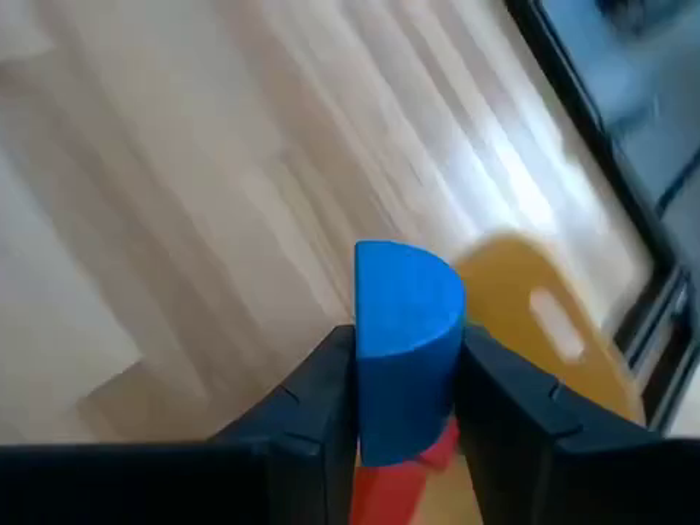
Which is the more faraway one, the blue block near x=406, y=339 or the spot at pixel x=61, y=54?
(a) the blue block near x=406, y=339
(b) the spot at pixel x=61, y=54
(b) the spot at pixel x=61, y=54
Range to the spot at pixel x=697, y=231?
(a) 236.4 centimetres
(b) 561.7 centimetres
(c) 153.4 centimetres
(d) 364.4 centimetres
(a) 236.4 centimetres
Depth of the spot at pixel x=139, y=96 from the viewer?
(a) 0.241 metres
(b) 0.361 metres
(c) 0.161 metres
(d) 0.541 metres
(a) 0.241 metres
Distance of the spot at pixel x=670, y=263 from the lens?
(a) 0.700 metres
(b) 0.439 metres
(b) 0.439 metres
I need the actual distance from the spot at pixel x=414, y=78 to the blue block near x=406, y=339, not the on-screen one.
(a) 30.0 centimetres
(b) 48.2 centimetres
(a) 30.0 centimetres
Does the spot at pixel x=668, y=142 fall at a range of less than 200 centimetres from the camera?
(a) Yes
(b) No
(b) No
